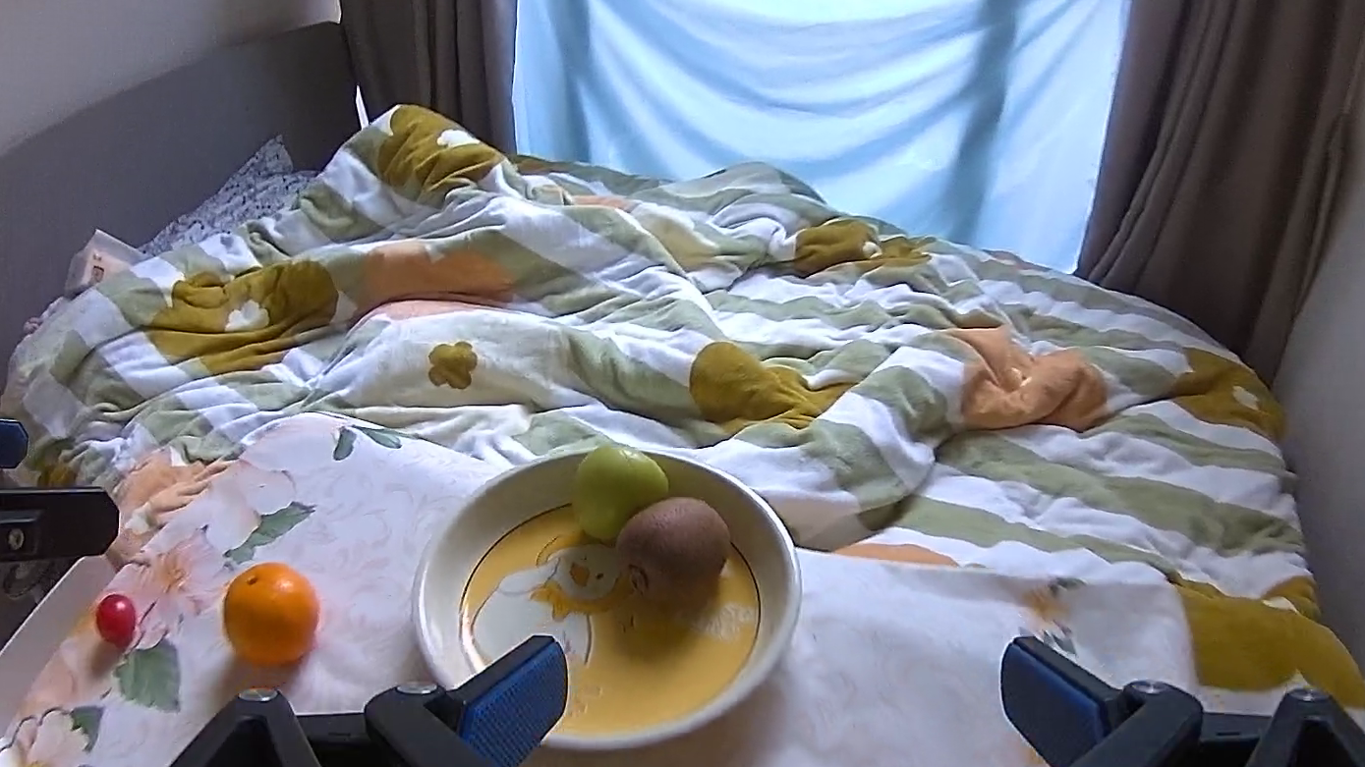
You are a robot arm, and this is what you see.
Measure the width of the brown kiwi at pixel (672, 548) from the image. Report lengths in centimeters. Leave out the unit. 5.4
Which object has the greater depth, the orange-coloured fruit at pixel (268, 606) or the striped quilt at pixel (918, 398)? striped quilt
